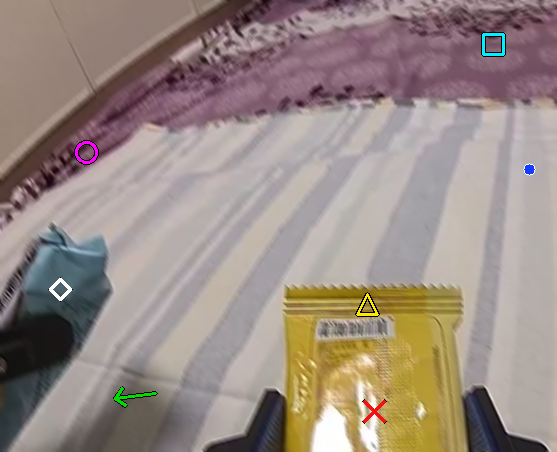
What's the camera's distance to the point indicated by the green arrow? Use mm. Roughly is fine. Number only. 259
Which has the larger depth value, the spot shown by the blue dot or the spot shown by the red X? spot shown by the blue dot
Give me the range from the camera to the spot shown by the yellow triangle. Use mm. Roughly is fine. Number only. 131
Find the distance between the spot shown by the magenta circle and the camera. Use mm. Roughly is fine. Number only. 891
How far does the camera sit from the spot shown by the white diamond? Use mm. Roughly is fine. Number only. 168
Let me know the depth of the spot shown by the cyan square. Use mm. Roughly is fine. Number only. 708
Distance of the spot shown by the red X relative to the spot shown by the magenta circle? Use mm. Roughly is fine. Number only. 908
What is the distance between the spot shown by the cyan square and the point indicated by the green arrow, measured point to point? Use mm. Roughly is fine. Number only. 764
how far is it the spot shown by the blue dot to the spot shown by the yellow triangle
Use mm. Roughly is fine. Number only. 252
